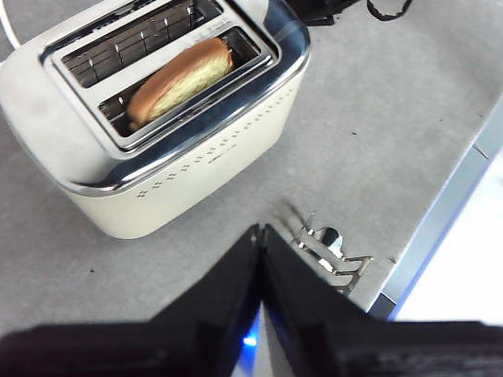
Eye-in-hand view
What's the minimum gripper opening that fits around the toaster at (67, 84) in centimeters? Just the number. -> 24.5
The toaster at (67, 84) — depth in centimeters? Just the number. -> 33.3
